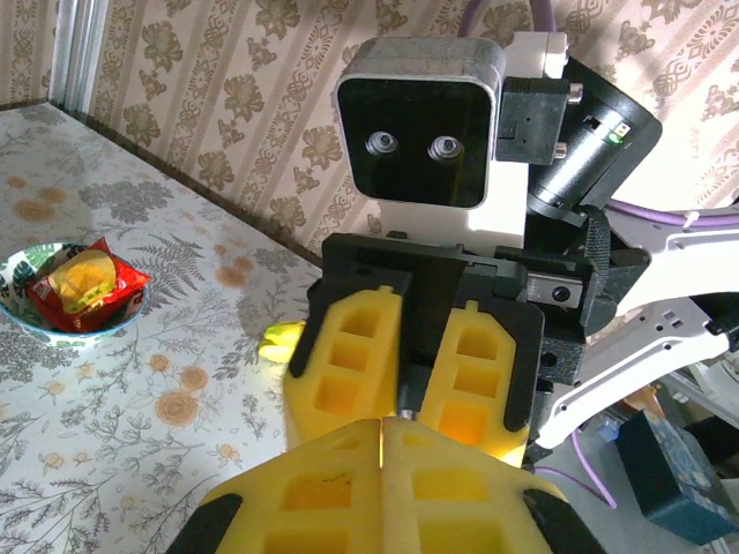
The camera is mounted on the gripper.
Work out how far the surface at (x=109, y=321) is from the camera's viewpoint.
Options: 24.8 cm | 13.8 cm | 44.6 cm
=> 44.6 cm
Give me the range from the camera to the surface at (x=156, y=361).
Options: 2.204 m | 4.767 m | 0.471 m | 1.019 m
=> 0.471 m
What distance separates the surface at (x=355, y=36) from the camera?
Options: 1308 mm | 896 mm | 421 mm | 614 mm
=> 614 mm
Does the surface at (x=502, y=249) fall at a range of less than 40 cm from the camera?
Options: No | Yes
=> Yes
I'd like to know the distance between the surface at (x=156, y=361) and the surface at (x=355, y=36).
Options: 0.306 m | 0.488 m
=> 0.488 m
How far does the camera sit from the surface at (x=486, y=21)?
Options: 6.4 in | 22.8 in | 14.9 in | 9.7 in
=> 22.8 in
